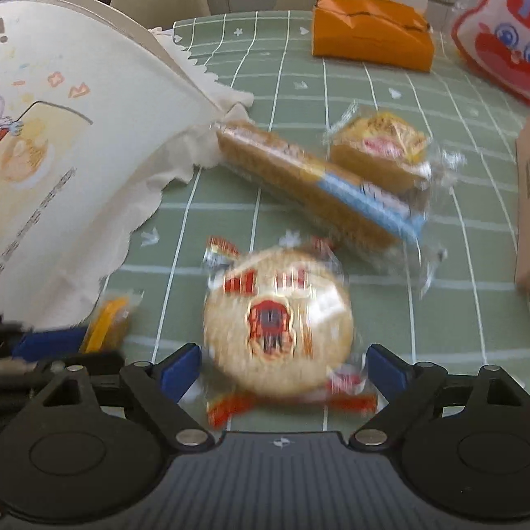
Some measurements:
Keeping the camera still, which direction would the orange tissue box at <385, 32> have to move to be centred left-to-right in the image? Answer left or right.
left
Considering only width, is the round rice cracker narrow enough to pass between fingers opened to 16 cm?
Yes.
which way does the orange tissue box at <385, 32> need to move to get to the round rice cracker? left or right?
left
